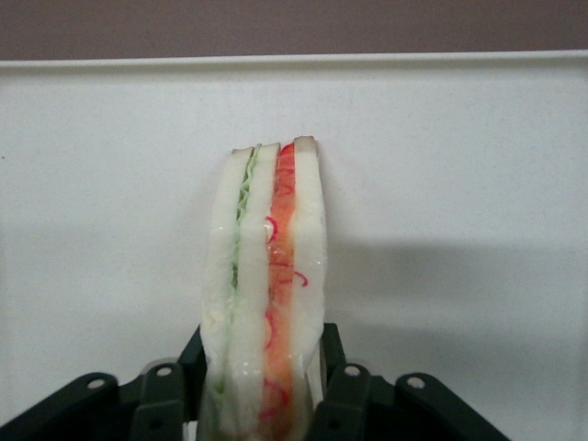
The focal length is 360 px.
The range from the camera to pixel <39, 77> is 20.6 cm.
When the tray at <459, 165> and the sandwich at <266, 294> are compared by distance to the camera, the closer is the sandwich.
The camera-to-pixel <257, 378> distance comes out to 12.1 cm.
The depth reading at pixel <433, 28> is 18.5 cm.
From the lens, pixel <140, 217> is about 21.1 cm away.
